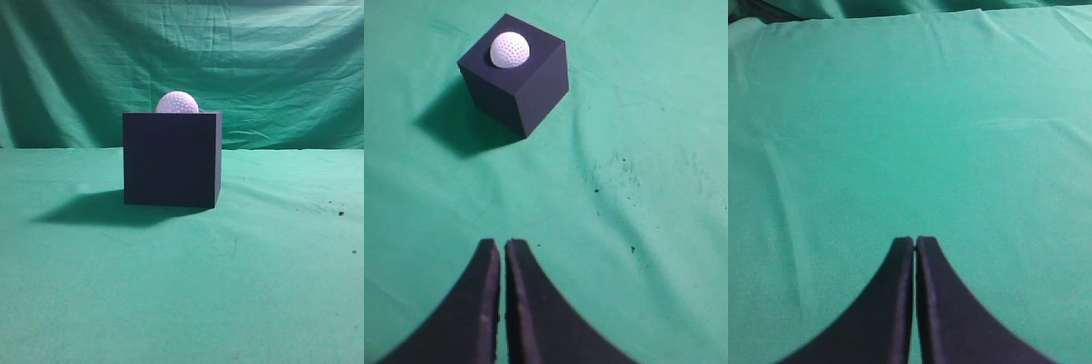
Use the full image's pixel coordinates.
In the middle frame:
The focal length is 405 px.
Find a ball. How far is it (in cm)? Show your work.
Position in the image: (509, 50)
Edge pixels: (490, 50), (530, 50)
Span in the image = 530 - 490 = 40 px
Physical span ≈ 3.9 cm
Depth = focal length * physical span / span in the image = 405 * 3.9 / 40 = 39.5 cm
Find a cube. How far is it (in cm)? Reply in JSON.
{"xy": [521, 87], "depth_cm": 38.2}
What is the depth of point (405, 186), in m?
0.45
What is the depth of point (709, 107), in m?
0.44
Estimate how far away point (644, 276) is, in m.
0.36
